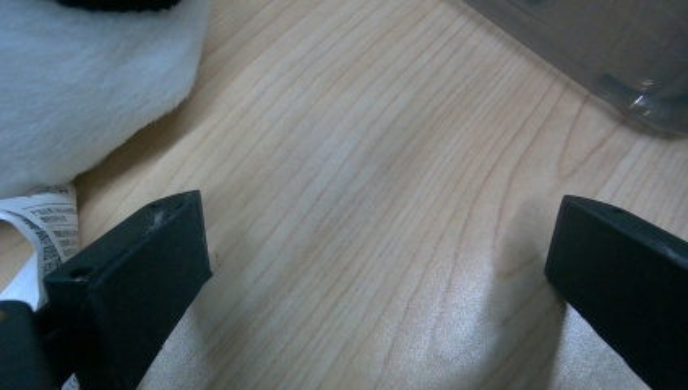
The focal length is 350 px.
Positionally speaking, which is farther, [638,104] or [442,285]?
[638,104]

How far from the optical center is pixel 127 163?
109 mm

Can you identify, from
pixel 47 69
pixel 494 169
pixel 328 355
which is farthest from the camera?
pixel 494 169

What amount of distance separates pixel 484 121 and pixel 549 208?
35 millimetres

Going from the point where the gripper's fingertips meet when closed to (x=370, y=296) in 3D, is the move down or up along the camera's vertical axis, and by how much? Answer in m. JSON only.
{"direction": "down", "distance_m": 0.020}

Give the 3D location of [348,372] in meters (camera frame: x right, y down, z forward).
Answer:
(0.001, 0.044, 0.086)

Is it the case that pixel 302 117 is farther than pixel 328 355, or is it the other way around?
pixel 302 117

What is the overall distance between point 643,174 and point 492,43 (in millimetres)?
67

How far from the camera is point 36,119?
0.072 m

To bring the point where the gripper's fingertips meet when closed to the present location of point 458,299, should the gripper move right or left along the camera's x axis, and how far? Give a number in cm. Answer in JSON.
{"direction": "right", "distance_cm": 2.0}

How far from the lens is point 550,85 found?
0.123 m

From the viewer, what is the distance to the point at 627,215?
0.072 m

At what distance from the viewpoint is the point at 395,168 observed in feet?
0.358

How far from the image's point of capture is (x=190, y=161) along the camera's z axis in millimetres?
109

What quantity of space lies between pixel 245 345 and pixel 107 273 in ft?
0.143

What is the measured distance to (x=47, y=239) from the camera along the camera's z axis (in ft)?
0.273

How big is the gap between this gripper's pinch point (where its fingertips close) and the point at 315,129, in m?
0.034

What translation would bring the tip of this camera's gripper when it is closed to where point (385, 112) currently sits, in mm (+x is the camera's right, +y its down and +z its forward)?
(4, -34, 5)

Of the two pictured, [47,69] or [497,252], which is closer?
[47,69]

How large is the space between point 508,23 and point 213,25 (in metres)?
0.114

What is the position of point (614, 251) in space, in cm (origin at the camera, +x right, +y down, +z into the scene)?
(5.3, 1.1, 6.8)

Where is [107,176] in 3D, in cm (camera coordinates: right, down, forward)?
(-7.2, -0.6, 10.7)

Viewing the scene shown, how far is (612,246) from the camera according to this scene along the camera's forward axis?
0.069 metres

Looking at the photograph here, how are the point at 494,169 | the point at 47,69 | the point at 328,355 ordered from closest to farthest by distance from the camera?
the point at 47,69
the point at 328,355
the point at 494,169

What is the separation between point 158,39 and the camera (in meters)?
0.079

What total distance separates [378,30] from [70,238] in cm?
12.1

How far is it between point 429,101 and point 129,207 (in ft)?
0.330
